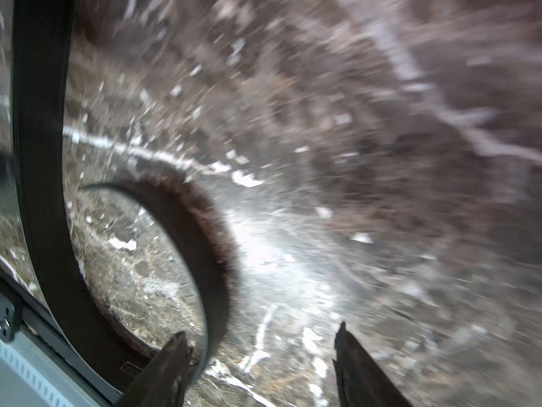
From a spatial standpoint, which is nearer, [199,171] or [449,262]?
[449,262]

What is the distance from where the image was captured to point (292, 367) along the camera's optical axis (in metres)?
0.18

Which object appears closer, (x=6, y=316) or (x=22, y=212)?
(x=22, y=212)

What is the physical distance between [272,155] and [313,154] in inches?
1.09

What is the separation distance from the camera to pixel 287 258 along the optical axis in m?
0.17

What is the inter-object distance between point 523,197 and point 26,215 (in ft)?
1.17

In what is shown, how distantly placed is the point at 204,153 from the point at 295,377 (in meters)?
0.18

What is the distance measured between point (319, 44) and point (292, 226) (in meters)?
0.11

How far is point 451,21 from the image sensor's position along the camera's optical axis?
4.93 inches

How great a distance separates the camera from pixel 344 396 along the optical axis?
3.28 inches

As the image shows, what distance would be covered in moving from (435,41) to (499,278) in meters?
0.13

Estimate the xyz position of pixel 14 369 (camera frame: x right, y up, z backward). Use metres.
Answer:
(-0.345, -0.207, -0.292)

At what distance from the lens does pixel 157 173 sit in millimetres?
185

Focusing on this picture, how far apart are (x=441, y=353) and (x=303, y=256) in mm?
103

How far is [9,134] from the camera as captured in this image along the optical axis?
0.730 feet

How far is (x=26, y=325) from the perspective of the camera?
27.3cm

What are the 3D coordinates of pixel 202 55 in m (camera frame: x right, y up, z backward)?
(-0.048, 0.095, -0.160)

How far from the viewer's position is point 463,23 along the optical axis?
0.12 meters

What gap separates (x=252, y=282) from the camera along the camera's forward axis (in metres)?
0.18

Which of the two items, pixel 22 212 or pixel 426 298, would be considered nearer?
pixel 426 298

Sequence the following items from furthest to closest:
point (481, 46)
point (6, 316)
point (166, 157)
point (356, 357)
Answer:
point (6, 316) > point (166, 157) > point (481, 46) > point (356, 357)

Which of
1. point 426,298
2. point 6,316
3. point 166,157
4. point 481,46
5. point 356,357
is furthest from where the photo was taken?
point 6,316

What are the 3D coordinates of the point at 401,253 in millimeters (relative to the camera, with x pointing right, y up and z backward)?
(81, -29, -150)
